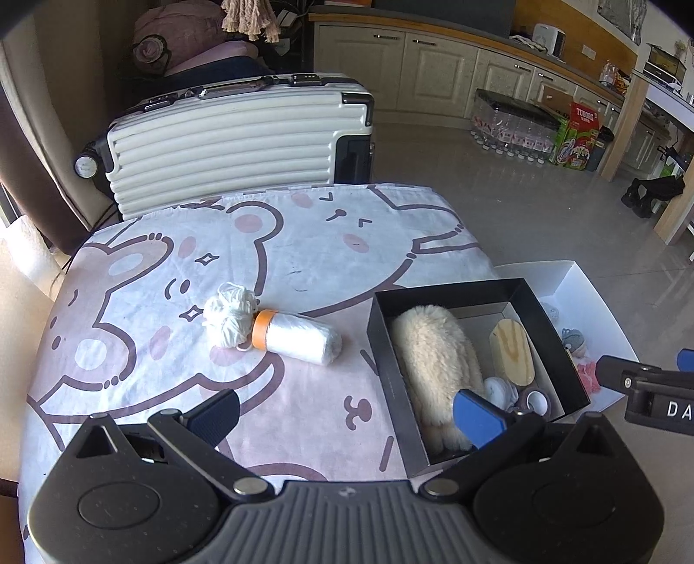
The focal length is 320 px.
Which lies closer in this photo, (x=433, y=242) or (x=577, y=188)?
(x=433, y=242)

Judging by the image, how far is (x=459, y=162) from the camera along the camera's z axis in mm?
1071

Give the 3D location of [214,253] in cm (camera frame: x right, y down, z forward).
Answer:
(-19.3, -9.4, 44.4)

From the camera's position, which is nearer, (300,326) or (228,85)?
(300,326)

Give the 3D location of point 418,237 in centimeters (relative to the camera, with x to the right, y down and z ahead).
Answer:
(11.4, -12.5, 48.8)

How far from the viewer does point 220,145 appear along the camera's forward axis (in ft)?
1.48

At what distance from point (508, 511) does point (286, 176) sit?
0.58 metres

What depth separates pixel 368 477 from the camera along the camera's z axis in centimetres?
27.8

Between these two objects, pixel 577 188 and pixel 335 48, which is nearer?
pixel 335 48

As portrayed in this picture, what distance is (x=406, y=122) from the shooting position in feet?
4.09

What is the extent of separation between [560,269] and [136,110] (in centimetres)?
92.4

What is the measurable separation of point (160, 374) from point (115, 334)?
0.11 meters

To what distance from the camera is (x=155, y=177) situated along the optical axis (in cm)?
45.2

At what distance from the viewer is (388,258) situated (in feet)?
1.49

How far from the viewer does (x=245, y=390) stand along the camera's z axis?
12.71 inches

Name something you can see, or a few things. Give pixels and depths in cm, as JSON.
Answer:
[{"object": "white yarn ball", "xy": [227, 315], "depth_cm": 33.4}, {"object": "orange cap", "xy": [262, 329], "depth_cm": 32.5}, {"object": "wooden oval block", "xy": [511, 352], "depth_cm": 34.1}, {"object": "white open box", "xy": [581, 278], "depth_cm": 56.7}, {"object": "fluffy cream slipper", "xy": [433, 352], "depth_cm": 28.0}, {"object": "black box", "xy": [442, 292], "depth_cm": 34.3}]

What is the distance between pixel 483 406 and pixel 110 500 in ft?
0.39

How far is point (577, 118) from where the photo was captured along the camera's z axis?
3.319 ft
